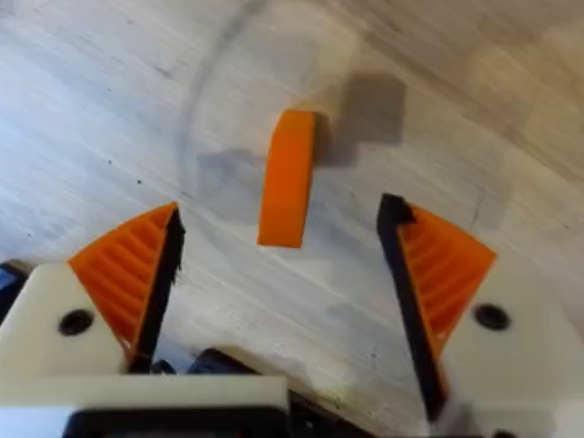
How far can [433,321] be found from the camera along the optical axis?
158mm

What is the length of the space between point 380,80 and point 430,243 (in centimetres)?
10.9

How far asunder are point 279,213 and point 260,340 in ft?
0.56

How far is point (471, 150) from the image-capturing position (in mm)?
261

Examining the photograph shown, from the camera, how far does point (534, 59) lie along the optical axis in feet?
0.78

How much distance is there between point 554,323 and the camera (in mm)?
152

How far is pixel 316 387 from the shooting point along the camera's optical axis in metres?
0.35

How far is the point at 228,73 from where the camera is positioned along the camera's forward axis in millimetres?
252

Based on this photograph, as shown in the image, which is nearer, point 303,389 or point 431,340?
point 431,340

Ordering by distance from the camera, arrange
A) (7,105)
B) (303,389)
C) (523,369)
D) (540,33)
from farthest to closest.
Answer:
(303,389) → (7,105) → (540,33) → (523,369)

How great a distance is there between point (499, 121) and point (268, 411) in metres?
0.21

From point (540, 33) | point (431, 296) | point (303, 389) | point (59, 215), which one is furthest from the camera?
point (303, 389)

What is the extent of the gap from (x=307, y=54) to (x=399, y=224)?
0.12m

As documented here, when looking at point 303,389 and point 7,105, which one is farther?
point 303,389

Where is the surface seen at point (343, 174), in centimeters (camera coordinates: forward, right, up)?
(27.3, 3.1, 2.7)

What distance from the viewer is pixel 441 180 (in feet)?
0.89

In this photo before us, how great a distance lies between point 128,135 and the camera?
27.3cm

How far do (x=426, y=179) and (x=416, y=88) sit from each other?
5.5 centimetres

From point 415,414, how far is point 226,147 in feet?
0.84

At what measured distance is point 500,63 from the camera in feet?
0.79

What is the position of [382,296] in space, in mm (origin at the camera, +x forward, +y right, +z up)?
(310, 62, -53)

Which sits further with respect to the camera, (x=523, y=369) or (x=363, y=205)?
(x=363, y=205)

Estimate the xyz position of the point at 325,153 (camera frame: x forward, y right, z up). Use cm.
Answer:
(26.9, 2.0, 3.9)
